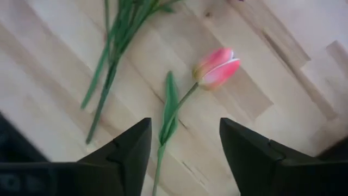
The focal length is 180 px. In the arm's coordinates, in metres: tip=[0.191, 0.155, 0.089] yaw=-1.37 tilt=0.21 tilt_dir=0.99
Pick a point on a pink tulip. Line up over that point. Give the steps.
Pink tulip: pixel (218, 66)
Spot straight below the gripper: (195, 94)
Error right in the image ≈ 0.021 m
Error up in the image ≈ 0.033 m
Image right, in the arm's axes = (cos(yaw), sin(yaw)) = (cos(-1.37), sin(-1.37)) = (0.199, -0.980)
Image up, in the arm's axes = (-sin(yaw), cos(yaw)) = (0.980, 0.199)
Move = error right × image right + error up × image up = 0.021 × (0.199, -0.980) + 0.033 × (0.980, 0.199) = (0.037, -0.014) m
New position = tip + move = (0.191, 0.155) + (0.037, -0.014) = (0.228, 0.141) m
Length of the move = √(0.037² + (-0.014)²) = 0.040 m
Already lined up (within 0.02 m)? 0.040 ≥ 0.02, so no
